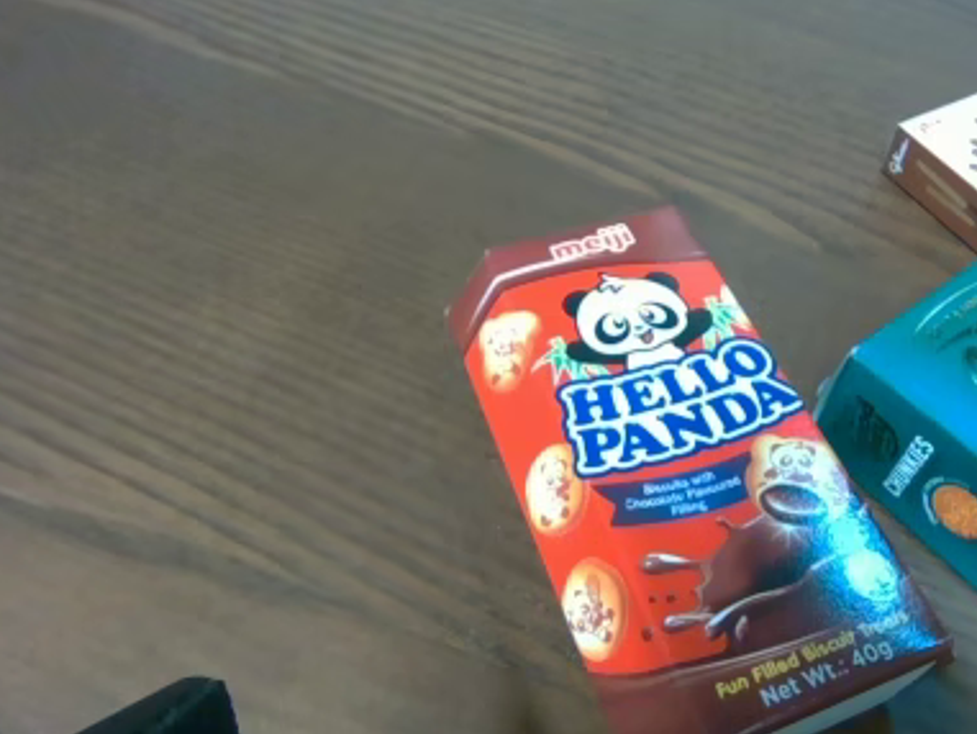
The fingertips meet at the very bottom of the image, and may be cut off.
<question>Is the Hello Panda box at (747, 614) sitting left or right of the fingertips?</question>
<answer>right</answer>
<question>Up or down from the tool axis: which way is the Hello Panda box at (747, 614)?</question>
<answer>down</answer>
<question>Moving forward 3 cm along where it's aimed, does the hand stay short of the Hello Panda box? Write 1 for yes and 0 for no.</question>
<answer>1</answer>
